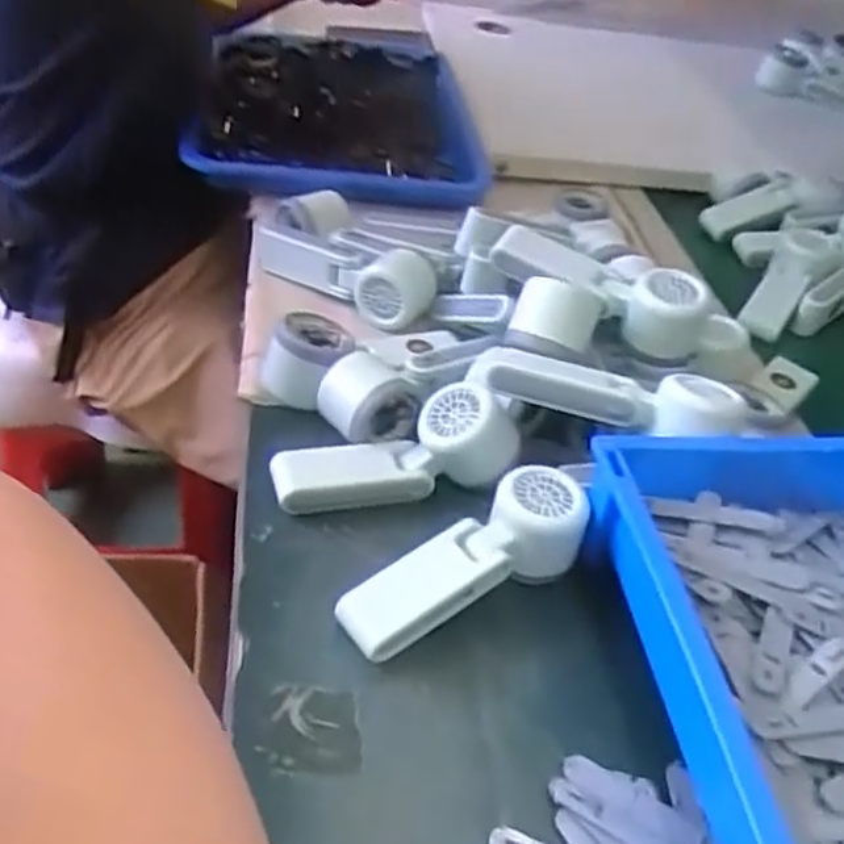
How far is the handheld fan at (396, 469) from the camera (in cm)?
57.6
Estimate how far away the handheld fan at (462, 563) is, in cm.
51.8
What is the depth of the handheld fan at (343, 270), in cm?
75.1
